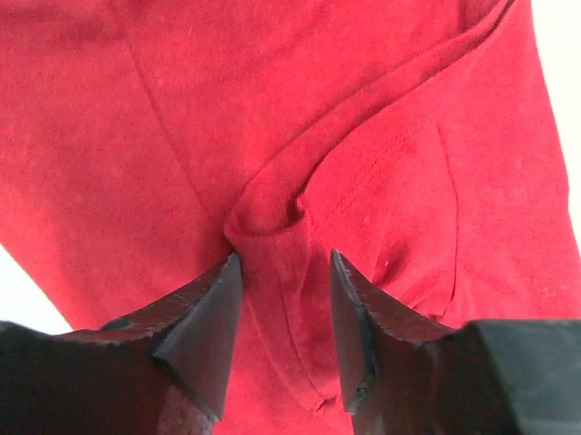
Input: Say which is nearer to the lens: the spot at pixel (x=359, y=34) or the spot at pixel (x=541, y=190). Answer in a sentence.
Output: In this photo, of the spot at pixel (x=359, y=34) and the spot at pixel (x=541, y=190), the one closer to the camera is the spot at pixel (x=359, y=34).
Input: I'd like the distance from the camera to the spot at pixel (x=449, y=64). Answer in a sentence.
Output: The distance from the camera to the spot at pixel (x=449, y=64) is 16.5 cm.
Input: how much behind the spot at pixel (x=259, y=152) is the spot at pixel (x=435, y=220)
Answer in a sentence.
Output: The spot at pixel (x=435, y=220) is more remote from the camera than the spot at pixel (x=259, y=152) by 3.0 cm.
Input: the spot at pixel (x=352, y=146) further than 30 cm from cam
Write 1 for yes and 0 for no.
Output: 0
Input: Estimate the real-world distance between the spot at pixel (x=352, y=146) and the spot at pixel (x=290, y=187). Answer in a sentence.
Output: Going straight from the spot at pixel (x=352, y=146) to the spot at pixel (x=290, y=187) covers 3.5 cm.
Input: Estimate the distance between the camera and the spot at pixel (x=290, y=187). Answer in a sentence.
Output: The spot at pixel (x=290, y=187) appears at a camera distance of 16.2 cm.
